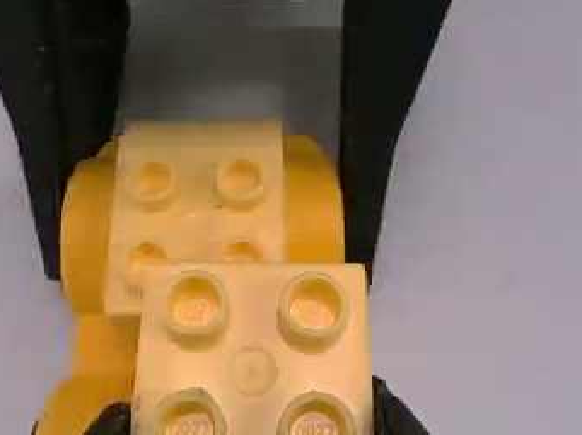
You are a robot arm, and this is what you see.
camera range to point column 301, row 9 = 19.3 centimeters
depth of point column 219, row 323 = 9.1 centimeters
range delta point column 99, row 410 minus point column 227, row 403 = 2.4 centimeters
